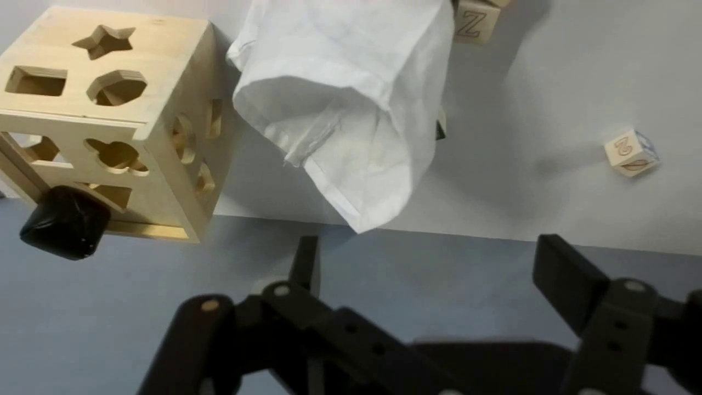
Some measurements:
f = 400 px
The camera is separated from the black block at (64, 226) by 32 cm.
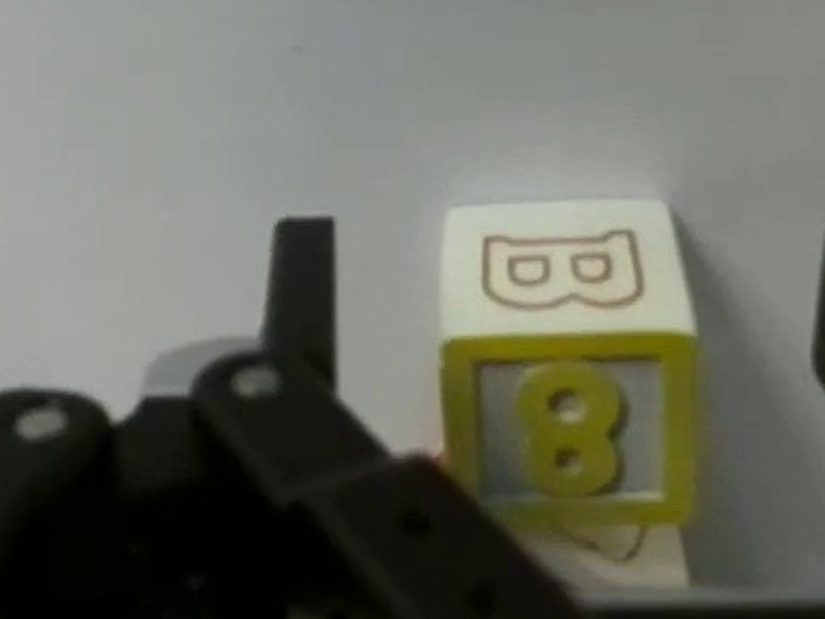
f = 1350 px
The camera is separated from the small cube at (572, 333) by 15 cm.
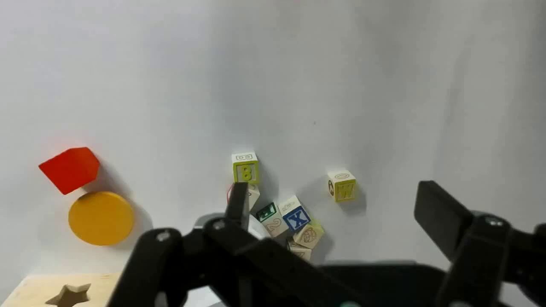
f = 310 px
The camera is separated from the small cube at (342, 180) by 41 cm.
